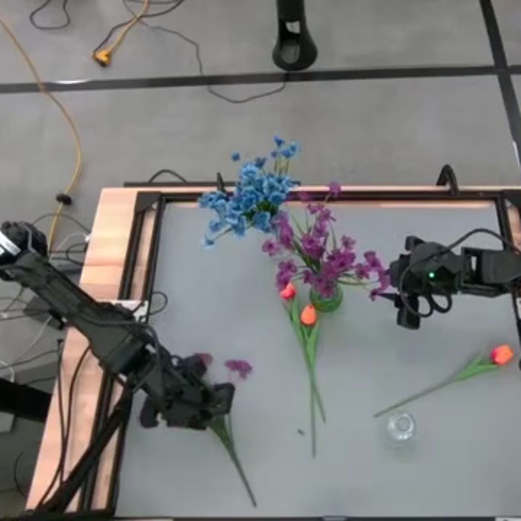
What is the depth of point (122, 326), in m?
0.698
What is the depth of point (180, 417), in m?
0.695
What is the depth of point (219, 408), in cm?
77.1
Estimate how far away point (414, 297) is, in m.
0.906
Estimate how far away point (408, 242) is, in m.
0.920
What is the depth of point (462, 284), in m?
0.784
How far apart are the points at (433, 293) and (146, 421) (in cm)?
57.0
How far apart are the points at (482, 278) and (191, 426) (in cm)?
58.2
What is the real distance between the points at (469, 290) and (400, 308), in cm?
14.9
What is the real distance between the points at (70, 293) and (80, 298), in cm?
1.6
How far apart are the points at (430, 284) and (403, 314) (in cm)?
7.9
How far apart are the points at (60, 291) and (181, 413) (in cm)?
25.5
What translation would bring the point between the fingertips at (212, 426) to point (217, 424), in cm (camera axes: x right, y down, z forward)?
1.5, -0.9, -1.9
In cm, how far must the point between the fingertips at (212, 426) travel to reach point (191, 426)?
4.4
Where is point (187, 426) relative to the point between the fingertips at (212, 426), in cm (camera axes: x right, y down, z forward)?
-3.5, -1.4, -3.9
